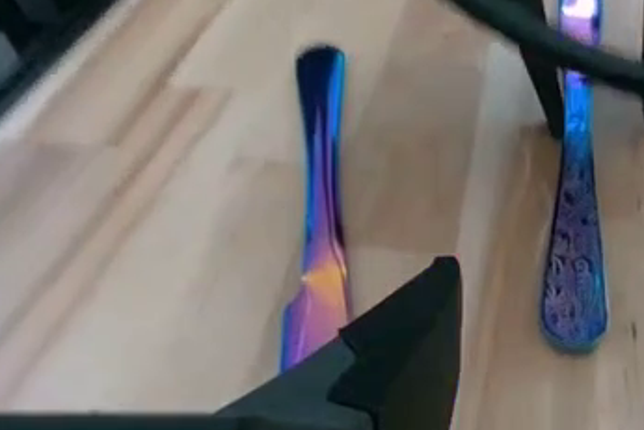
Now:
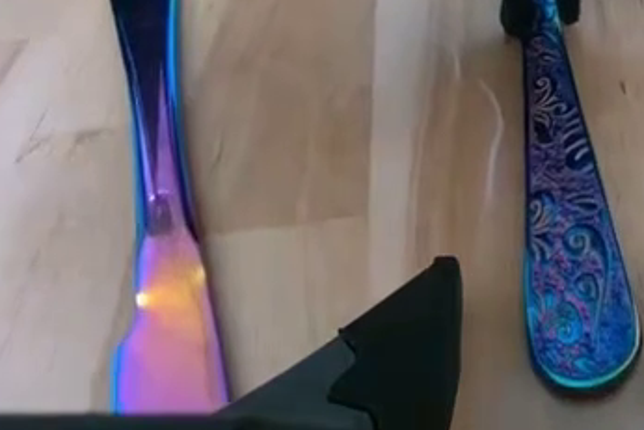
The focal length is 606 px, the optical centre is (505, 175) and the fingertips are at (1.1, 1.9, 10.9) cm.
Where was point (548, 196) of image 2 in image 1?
[566, 236]
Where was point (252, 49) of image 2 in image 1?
[388, 126]
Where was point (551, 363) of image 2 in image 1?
[555, 333]
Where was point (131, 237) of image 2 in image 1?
[301, 236]
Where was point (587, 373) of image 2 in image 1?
[577, 340]
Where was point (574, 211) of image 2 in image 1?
[581, 248]
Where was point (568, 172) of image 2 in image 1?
[581, 225]
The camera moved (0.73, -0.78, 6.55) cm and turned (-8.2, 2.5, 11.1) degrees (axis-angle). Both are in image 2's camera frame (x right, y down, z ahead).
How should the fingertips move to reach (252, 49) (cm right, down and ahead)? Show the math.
In image 1: (388, 126)
Lens distortion: small
Without the rotation = (388, 126) rotated by (8.2, -2.5, -11.1) degrees = (342, 64)
Shift in x = 342 - 252 = 90 px
Pixels from centre = 342 - 505 = -163 px
Depth = (focal length * move right - pixels from centre * move ahead) / shift = (606 * 0.73 - (-163) * 6.55) / 90 = (442.38 - (-1067.65)) / 90 = 1510.03 / 90 = 16.8 cm
Right of the camera = (x - centre x) * depth / focal length = (252 - 505) * 16.8 / 606 = -7.0 cm
Down from the camera = (y - centre y) * depth / focal length = (49 - 175) * 16.8 / 606 = -3.5 cm
Offset = (right, down, depth) - fingertips = (-7.0, -3.5, 16.8) - (1.1, 1.9, 10.9) = (-8.1, -5.4, 5.9) cm
Between the fingers? no
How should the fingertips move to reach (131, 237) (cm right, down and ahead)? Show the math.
In image 1: (301, 236)
Lens distortion: small
Without the rotation = (301, 236) rotated by (8.2, -2.5, -11.1) degrees = (281, 191)
Shift in x = 281 - 131 = 150 px
Pixels from centre = 281 - 505 = -224 px
Depth = (focal length * move right - pixels from centre * move ahead) / shift = (606 * 0.73 - (-224) * 6.55) / 150 = (442.38 - (-1467.2)) / 150 = 1909.58 / 150 = 12.7 cm
Right of the camera = (x - centre x) * depth / focal length = (131 - 505) * 12.7 / 606 = -7.8 cm
Down from the camera = (y - centre y) * depth / focal length = (237 - 175) * 12.7 / 606 = 1.3 cm
Offset = (right, down, depth) - fingertips = (-7.8, 1.3, 12.7) - (1.1, 1.9, 10.9) = (-8.9, -0.6, 1.8) cm
Between the fingers? no
